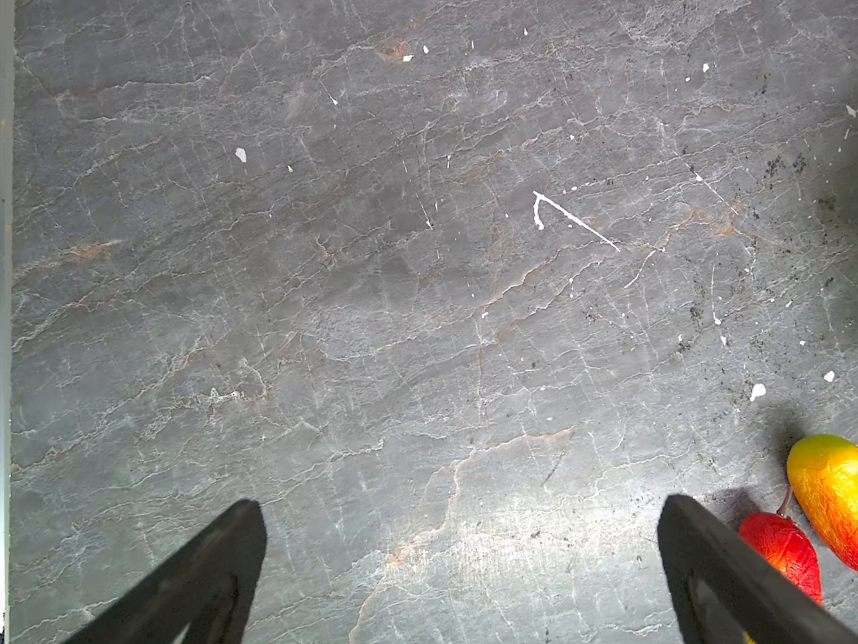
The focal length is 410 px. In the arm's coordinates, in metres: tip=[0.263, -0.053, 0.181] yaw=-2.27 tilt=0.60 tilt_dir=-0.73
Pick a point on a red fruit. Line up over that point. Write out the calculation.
Red fruit: at (768, 532)
Going straight down, the gripper lands at: (454, 421)
Error right in the picture ≈ 0.185 m
Error up in the picture ≈ -0.060 m
Picture right, in the arm's axes = (cos(yaw), sin(yaw)) = (cos(-2.27), sin(-2.27)) = (-0.644, -0.765)
Picture up, in the arm's axes = (-sin(yaw), cos(yaw)) = (0.765, -0.644)
Move = error right · picture right + error up · picture up = 0.185 · (-0.644, -0.765) + (-0.060) · (0.765, -0.644) = (-0.165, -0.103) m
New position = tip + move = (0.263, -0.053) + (-0.165, -0.103) = (0.098, -0.156) m
Length of the move = √((-0.165)² + (-0.103)²) = 0.195 m
Lined up before moving (within 0.02 m)? 0.195 ≥ 0.02, so no
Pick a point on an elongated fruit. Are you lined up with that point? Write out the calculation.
Elongated fruit: at (838, 497)
Going straight down, the gripper lands at: (454, 421)
Error right in the picture ≈ 0.226 m
Error up in the picture ≈ -0.040 m
Picture right, in the arm's axes = (cos(yaw), sin(yaw)) = (cos(-2.27), sin(-2.27)) = (-0.644, -0.765)
Picture up, in the arm's axes = (-sin(yaw), cos(yaw)) = (0.765, -0.644)
Move = error right · picture right + error up · picture up = 0.226 · (-0.644, -0.765) + (-0.040) · (0.765, -0.644) = (-0.176, -0.147) m
New position = tip + move = (0.263, -0.053) + (-0.176, -0.147) = (0.087, -0.200) m
Length of the move = √((-0.176)² + (-0.147)²) = 0.229 m
Lined up (within 0.02 m)? 0.229 ≥ 0.02, so no
